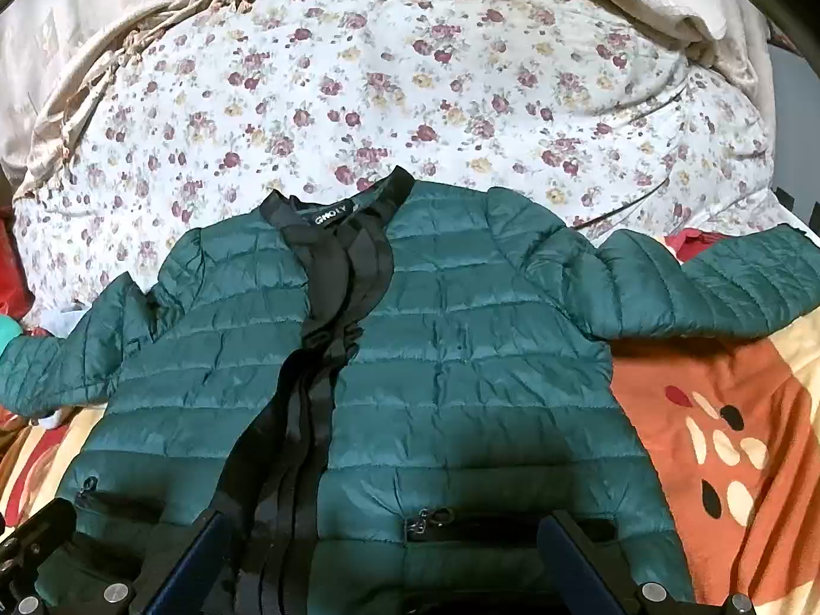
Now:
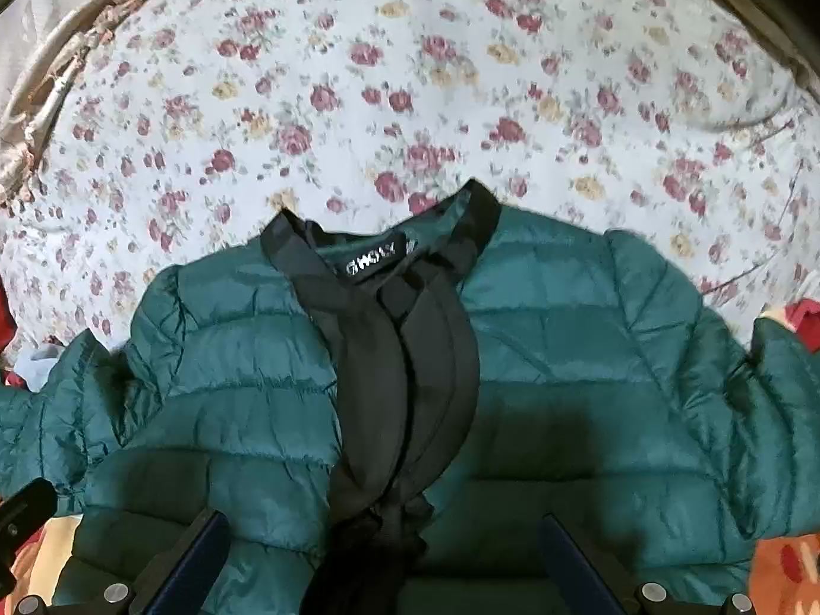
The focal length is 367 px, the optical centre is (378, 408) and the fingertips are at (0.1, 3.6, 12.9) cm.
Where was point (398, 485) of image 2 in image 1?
[341, 321]
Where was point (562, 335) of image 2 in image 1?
[447, 245]
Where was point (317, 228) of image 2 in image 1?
[297, 200]
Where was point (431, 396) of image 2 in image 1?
[363, 280]
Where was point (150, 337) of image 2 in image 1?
[176, 275]
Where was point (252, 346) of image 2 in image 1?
[254, 269]
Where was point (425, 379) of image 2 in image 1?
[360, 273]
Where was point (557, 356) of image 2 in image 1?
[443, 256]
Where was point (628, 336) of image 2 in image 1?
[492, 241]
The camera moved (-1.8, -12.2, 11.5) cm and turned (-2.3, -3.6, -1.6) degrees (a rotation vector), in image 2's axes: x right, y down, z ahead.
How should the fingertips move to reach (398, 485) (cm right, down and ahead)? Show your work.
Match in image 1: (341, 321)
Lens distortion: small
Corrected for the turn = (341, 321) rotated by (2.3, 3.6, 1.6) degrees = (367, 305)
Shift in y = 305 - 485 = -180 px
Pixels from centre = 305 - 408 = -103 px
Depth = (focal length * move down - pixels from centre * move ahead) / shift = (367 * (-12.2) - (-103) * 11.5) / (-180) = (-4477.4 - (-1184.5)) / (-180) = -3292.9 / (-180) = 18.3 cm
Right of the camera = (x - centre x) * depth / focal length = (398 - 378) * 18.3 / 367 = 1.0 cm
Down from the camera = (y - centre y) * depth / focal length = (485 - 408) * 18.3 / 367 = 3.8 cm
From the fingertips = (right, down, depth) - fingertips = (1.0, 3.8, 18.3) - (0.1, 3.6, 12.9) = (0.9, 0.2, 5.4) cm
Would the fingertips close on that exact spot? no
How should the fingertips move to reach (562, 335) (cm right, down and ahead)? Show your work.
Match in image 1: (447, 245)
Lens distortion: too large to triangulate
Estimated depth ~ 19.2 cm
Right of the camera ~ 10.7 cm
Down from the camera ~ -4.2 cm
From the fingertips = (right, down, depth) - fingertips = (10.7, -4.2, 19.2) - (0.1, 3.6, 12.9) = (10.6, -7.8, 6.3) cm
Would the fingertips close on that exact spot? no
